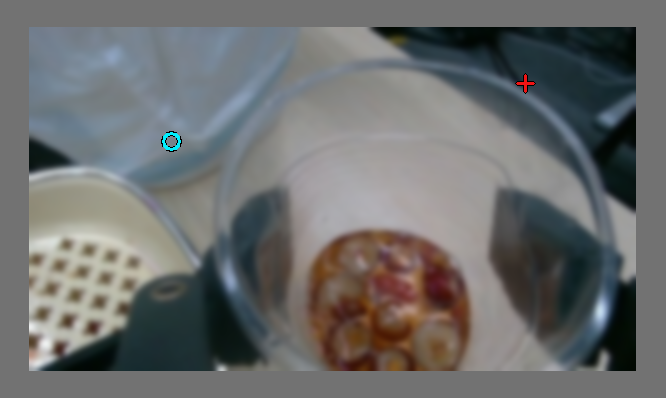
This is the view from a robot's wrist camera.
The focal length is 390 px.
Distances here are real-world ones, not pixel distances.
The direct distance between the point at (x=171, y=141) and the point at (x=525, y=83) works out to 63.6 inches.
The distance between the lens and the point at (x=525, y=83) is 60.3 inches.
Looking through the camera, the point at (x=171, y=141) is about 10.9 inches away.
